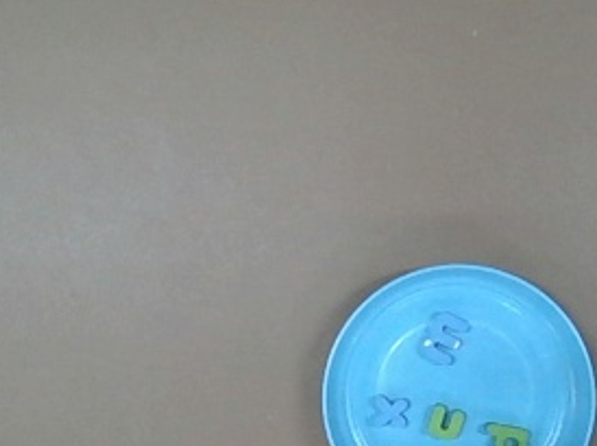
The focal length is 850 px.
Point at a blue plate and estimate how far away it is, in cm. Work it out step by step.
Location: (460, 373)
Opposite edges: (323, 400), (595, 400)
Apparent size = 595 - 323 = 272 px
Physical size ≈ 20.0 cm
Distance from the camera = focal length × physical size / apparent size = 850 × 20.0 / 272 = 62.5 cm
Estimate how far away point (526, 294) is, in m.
0.62
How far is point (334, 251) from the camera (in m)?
0.65
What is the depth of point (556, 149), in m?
0.64
